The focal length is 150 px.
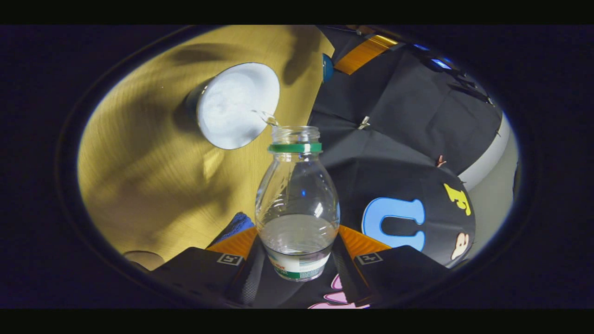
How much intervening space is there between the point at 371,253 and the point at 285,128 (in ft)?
0.345

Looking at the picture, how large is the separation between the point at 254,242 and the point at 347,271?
0.073 metres

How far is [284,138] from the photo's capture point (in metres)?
0.091

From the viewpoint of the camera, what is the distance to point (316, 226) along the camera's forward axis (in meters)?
0.098

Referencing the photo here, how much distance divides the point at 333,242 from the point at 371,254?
41 millimetres

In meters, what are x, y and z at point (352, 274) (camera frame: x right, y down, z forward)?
(0.035, 0.062, 0.069)

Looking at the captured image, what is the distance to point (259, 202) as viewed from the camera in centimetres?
10.4

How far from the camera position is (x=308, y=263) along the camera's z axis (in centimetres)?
10.4

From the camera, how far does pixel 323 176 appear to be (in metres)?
0.100

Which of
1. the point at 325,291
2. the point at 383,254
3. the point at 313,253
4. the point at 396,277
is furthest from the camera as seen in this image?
the point at 325,291

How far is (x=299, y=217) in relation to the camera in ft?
0.314

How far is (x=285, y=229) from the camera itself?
0.319ft

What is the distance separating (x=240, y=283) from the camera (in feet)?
0.201

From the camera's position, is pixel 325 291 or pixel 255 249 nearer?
pixel 255 249

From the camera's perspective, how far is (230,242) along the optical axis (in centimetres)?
10.3

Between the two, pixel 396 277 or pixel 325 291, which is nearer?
pixel 396 277

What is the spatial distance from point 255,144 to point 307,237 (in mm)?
173

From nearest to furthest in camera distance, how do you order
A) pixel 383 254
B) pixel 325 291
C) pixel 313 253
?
pixel 383 254, pixel 313 253, pixel 325 291

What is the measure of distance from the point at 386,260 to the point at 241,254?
9.4cm

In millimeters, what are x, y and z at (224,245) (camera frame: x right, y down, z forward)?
(-52, 55, 98)

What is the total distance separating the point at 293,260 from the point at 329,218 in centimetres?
4.7

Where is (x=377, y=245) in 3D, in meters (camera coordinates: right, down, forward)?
(0.062, 0.054, 0.092)
